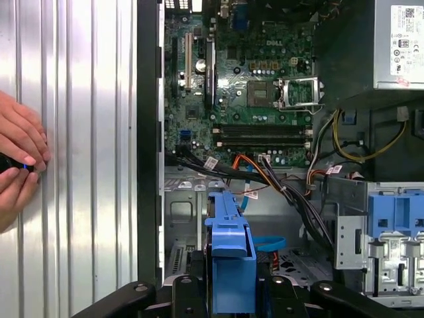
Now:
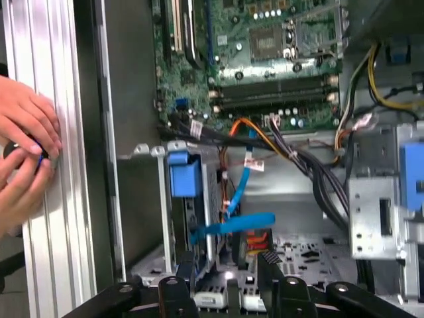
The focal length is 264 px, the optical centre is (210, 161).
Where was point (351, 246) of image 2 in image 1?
[336, 261]
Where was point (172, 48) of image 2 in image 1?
[180, 84]
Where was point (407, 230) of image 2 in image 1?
[370, 250]
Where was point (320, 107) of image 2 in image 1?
[296, 150]
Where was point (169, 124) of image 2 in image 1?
[174, 152]
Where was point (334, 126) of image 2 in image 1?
[305, 165]
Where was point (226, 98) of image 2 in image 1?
[224, 134]
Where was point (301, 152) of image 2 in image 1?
[289, 187]
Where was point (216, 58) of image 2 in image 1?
[220, 100]
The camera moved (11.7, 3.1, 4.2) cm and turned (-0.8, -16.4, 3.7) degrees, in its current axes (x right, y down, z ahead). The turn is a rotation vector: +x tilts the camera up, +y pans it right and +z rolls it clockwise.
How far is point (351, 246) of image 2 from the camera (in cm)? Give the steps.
In image 1: (336, 261)
Lens distortion: small
With the camera's turn undone = (336, 261) rotated by (0.8, 16.4, -3.7) degrees = (454, 265)
Parallax in x = 454 - 351 = 103 px
Pixels from centre = 454 - 210 = 244 px
Depth = (focal length * move right - pixels from centre * move ahead) / parallax = (264 * 11.7 - 244 * 4.2) / 103 = (3088.8 - 1024.8) / 103 = 2064 / 103 = 20.0 cm
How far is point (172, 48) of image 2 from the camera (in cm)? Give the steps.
In image 1: (180, 84)
Lens distortion: small
With the camera's turn undone = (180, 84) rotated by (0.8, 16.4, -3.7) degrees = (251, 79)
Parallax in x = 251 - 172 = 79 px
Pixels from centre = 251 - 210 = 41 px
Depth = (focal length * move right - pixels from centre * move ahead) / parallax = (264 * 11.7 - 41 * 4.2) / 79 = (3088.8 - 172.2) / 79 = 2916.6 / 79 = 36.9 cm
